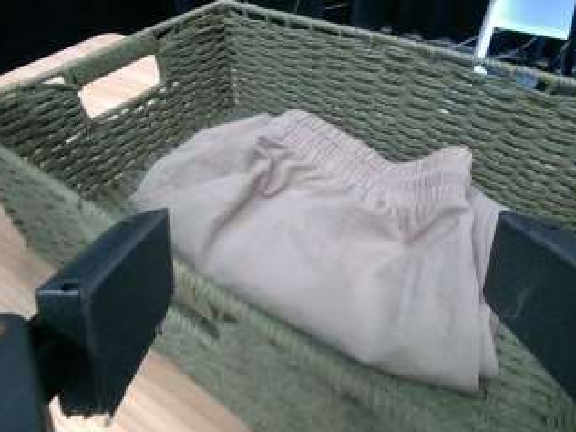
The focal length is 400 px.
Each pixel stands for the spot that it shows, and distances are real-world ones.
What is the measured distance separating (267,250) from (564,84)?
22.6 centimetres

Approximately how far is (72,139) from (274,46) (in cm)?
19.8

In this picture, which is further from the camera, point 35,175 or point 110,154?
point 110,154

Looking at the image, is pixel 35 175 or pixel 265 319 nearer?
pixel 265 319

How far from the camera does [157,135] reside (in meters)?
0.386

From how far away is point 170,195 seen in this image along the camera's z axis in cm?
30.8

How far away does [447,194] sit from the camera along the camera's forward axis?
0.873ft

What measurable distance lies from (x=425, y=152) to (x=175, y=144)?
24.6 cm

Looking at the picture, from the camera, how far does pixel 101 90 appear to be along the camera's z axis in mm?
512

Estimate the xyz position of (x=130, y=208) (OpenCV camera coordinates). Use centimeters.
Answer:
(-13.5, -0.6, 34.1)

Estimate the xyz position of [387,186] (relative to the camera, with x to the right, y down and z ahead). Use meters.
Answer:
(0.078, -0.023, 0.313)

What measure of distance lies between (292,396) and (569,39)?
997 millimetres

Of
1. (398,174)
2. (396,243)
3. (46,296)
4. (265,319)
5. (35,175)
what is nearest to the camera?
(46,296)

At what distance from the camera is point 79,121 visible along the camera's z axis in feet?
1.029

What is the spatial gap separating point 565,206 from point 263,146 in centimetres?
23.9

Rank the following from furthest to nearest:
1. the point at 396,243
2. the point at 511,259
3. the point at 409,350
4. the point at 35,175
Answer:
the point at 396,243 → the point at 409,350 → the point at 35,175 → the point at 511,259

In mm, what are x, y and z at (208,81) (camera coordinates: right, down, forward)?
(-82, -140, 411)

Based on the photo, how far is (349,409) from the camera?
5.10 inches

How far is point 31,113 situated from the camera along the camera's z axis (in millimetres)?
284

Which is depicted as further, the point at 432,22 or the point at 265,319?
the point at 432,22

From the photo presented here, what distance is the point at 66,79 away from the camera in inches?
11.55

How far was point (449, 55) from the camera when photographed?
11.39 inches

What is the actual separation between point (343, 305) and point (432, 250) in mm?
66
